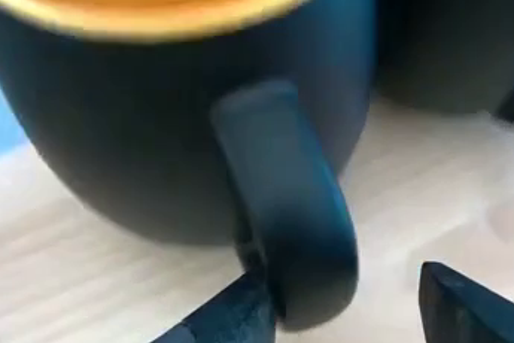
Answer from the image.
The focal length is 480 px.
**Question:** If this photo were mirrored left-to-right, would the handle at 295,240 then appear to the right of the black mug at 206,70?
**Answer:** no

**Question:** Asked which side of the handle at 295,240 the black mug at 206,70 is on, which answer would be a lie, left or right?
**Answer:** right

